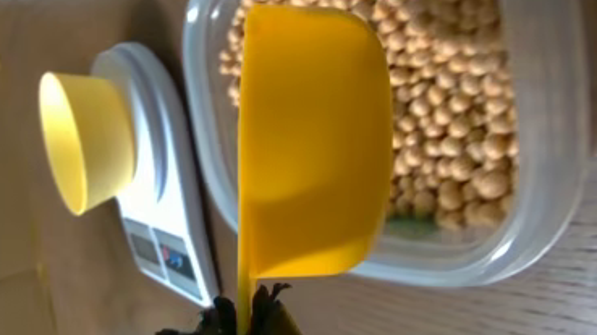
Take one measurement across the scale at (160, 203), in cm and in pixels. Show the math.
Real span ≈ 21.8 cm
Edges: (128, 43), (177, 291)
Span in pixels = √((177 − 128)² + (291 − 43)²) = 253 px
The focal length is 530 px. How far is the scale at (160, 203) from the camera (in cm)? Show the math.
Distance = focal length × real span / span in pixels = 530 × 21.8 / 253 = 45.7 cm
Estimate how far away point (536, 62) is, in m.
0.115
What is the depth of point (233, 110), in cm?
24.1
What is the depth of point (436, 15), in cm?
15.8
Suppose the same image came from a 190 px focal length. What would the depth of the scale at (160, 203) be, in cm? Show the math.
Distance = focal length × real span / span in pixels = 190 × 21.8 / 253 = 16.4 cm
